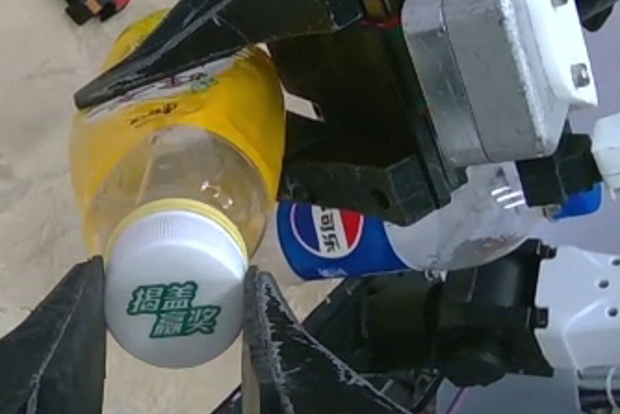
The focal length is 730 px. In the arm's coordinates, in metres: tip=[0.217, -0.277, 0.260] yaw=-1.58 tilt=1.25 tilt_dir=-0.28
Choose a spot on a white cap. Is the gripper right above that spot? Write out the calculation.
White cap: at (177, 264)
Going straight down, the gripper lands at: (172, 277)
Offset right in the picture ≈ -0.001 m
Offset up in the picture ≈ 0.002 m
Picture right, in the arm's axes = (cos(yaw), sin(yaw)) = (cos(-1.58), sin(-1.58)) = (-0.009, -1.000)
Picture up, in the arm's axes = (-sin(yaw), cos(yaw)) = (1.000, -0.009)
Move = offset right × picture right + offset up × picture up = -0.001 × (-0.009, -1.000) + 0.002 × (1.000, -0.009) = (0.002, 0.001) m
New position = tip + move = (0.217, -0.277) + (0.002, 0.001) = (0.219, -0.276) m
Distance to move = √(0.002² + 0.001²) = 0.002 m
Lined up (within 0.02 m)? 0.002 < 0.02, so yes
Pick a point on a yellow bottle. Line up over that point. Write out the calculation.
Yellow bottle: at (177, 162)
Going straight down, the gripper lands at: (172, 277)
Offset right in the picture ≈ 0.014 m
Offset up in the picture ≈ 0.031 m
Picture right, in the arm's axes = (cos(yaw), sin(yaw)) = (cos(-1.58), sin(-1.58)) = (-0.009, -1.000)
Picture up, in the arm's axes = (-sin(yaw), cos(yaw)) = (1.000, -0.009)
Move = offset right × picture right + offset up × picture up = 0.014 × (-0.009, -1.000) + 0.031 × (1.000, -0.009) = (0.031, -0.014) m
New position = tip + move = (0.217, -0.277) + (0.031, -0.014) = (0.248, -0.291) m
Distance to move = √(0.031² + (-0.014)²) = 0.034 m
Already lined up (within 0.02 m)? 0.034 ≥ 0.02, so no
